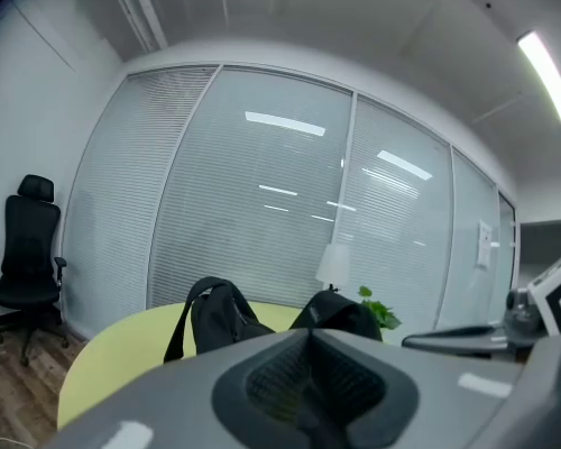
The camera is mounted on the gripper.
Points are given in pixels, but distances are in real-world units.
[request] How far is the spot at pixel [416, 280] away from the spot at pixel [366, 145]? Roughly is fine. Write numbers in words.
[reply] one thousand ninety-five millimetres
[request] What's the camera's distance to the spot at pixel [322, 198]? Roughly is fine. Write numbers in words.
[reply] one thousand thirty-three millimetres
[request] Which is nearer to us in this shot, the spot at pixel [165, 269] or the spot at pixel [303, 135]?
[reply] the spot at pixel [165, 269]
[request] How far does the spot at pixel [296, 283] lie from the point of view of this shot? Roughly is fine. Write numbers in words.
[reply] nine hundred forty-six millimetres
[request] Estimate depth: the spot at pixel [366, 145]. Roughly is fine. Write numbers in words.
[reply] one thousand one hundred twenty millimetres
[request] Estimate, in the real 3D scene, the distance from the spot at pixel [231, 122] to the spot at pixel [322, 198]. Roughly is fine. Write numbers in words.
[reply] eight hundred one millimetres
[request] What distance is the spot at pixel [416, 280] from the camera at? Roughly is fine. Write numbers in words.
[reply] nine hundred eighty-eight millimetres
